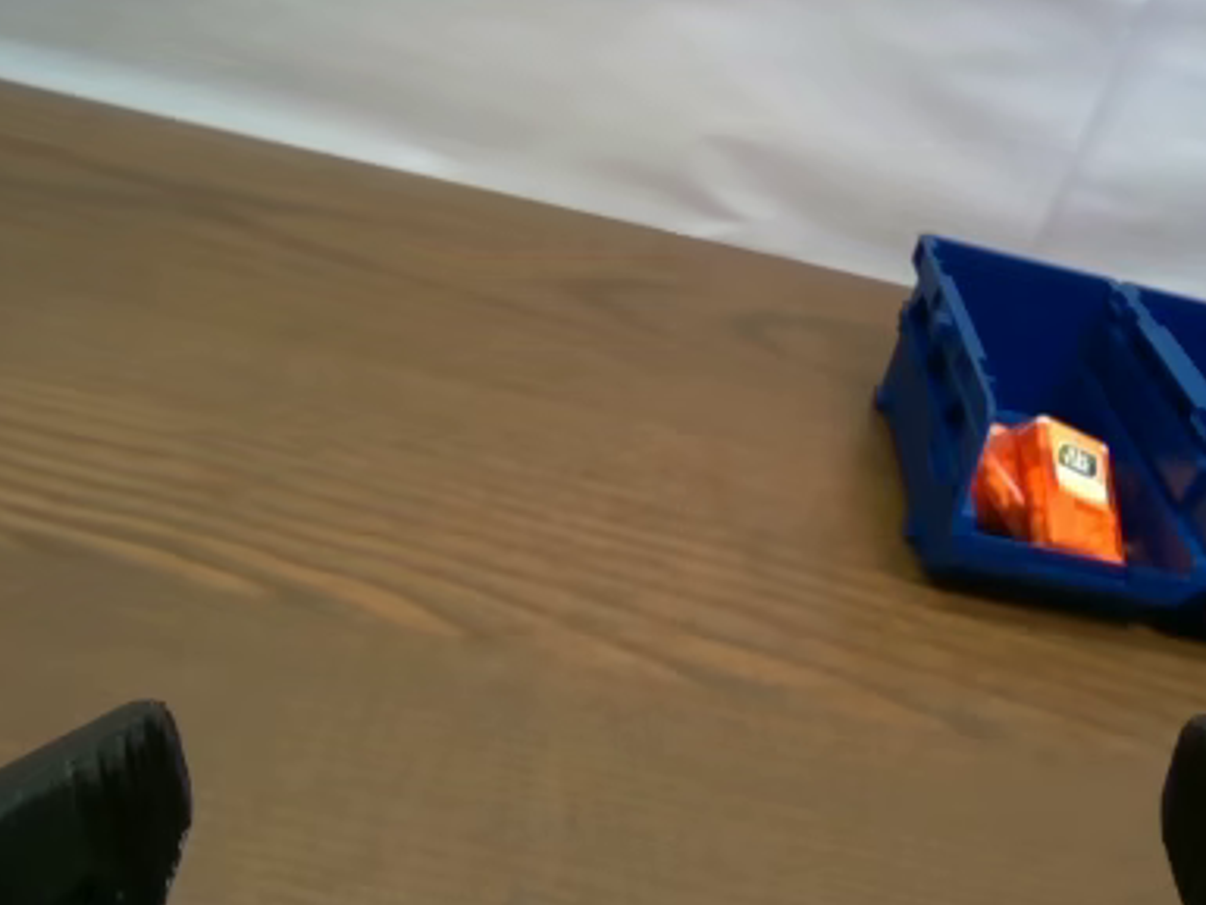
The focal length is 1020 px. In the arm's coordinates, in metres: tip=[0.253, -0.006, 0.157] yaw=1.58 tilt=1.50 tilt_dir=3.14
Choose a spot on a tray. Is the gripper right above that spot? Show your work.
Tray: pixel (1148, 474)
Spot straight below the gripper: below the image
Offset right in the image ≈ 0.208 m
Offset up in the image ≈ 0.278 m
Image right, in the arm's axes = (cos(yaw), sin(yaw)) = (cos(1.58), sin(1.58)) = (-0.009, 1.000)
Image up, in the arm's axes = (-sin(yaw), cos(yaw)) = (-1.000, -0.009)
Move = offset right · image right + offset up · image up = 0.208 · (-0.009, 1.000) + 0.278 · (-1.000, -0.009) = (-0.280, 0.205) m
New position = tip + move = (0.253, -0.006) + (-0.280, 0.205) = (-0.027, 0.199) m
Distance to move = √((-0.280)² + 0.205²) = 0.347 m
Lined up (within 0.02 m)? 0.347 ≥ 0.02, so no
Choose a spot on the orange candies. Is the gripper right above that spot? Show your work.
Orange candies: pixel (1054, 490)
Spot straight below the gripper: below the image
Offset right in the image ≈ 0.163 m
Offset up in the image ≈ 0.257 m
Image right, in the arm's axes = (cos(yaw), sin(yaw)) = (cos(1.58), sin(1.58)) = (-0.009, 1.000)
Image up, in the arm's axes = (-sin(yaw), cos(yaw)) = (-1.000, -0.009)
Move = offset right · image right + offset up · image up = 0.163 · (-0.009, 1.000) + 0.257 · (-1.000, -0.009) = (-0.258, 0.161) m
New position = tip + move = (0.253, -0.006) + (-0.258, 0.161) = (-0.005, 0.155) m
Distance to move = √((-0.258)² + 0.161²) = 0.304 m
Lined up (within 0.02 m)? 0.304 ≥ 0.02, so no
